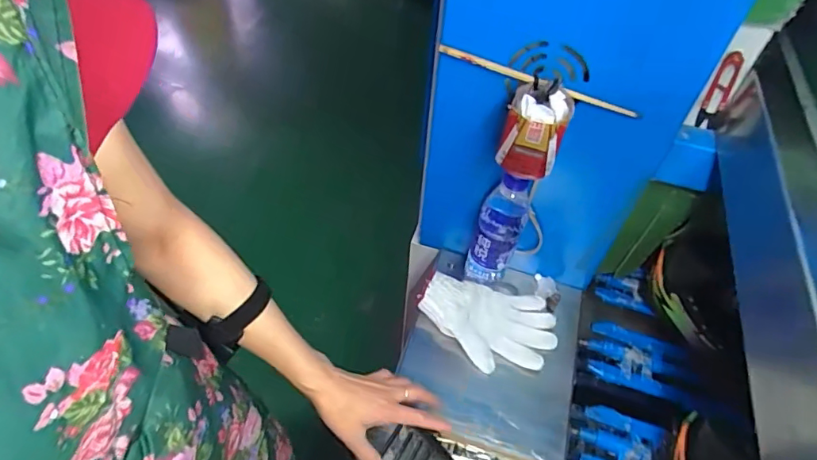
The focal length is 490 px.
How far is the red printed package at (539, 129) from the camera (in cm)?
55.2
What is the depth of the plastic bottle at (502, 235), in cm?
70.0
